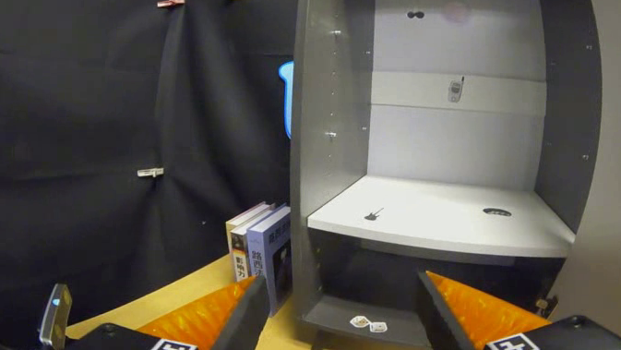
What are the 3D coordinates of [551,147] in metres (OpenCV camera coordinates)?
(0.405, -0.042, 0.377)

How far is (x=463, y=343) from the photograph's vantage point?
0.251ft

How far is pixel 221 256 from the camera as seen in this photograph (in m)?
0.94

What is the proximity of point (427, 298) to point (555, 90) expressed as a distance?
47.7 cm

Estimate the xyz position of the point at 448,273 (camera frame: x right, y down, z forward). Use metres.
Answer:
(0.266, 0.230, 0.511)

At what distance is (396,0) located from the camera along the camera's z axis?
1.626 feet

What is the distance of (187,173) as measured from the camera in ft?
3.01

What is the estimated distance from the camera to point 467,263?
0.53m

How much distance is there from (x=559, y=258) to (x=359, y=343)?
1.163 feet

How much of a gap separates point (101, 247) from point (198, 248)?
35.1cm

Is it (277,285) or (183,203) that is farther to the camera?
(183,203)

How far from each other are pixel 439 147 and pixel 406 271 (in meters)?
0.29

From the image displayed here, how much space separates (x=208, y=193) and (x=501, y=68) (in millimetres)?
876

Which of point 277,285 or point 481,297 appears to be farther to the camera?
point 277,285

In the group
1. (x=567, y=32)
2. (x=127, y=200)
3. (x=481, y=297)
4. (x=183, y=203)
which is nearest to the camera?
(x=481, y=297)

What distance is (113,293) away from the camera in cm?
73.9

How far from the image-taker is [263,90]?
2.533 ft

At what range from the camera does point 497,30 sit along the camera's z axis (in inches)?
16.52

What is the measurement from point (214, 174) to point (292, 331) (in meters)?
0.58

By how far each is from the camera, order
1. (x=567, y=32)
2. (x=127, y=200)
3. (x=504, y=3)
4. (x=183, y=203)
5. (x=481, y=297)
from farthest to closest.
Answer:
(x=183, y=203), (x=127, y=200), (x=504, y=3), (x=567, y=32), (x=481, y=297)

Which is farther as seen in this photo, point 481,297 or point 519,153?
point 519,153

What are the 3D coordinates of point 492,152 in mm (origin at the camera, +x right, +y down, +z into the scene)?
(344, -41, 484)

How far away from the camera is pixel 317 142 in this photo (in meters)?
0.38
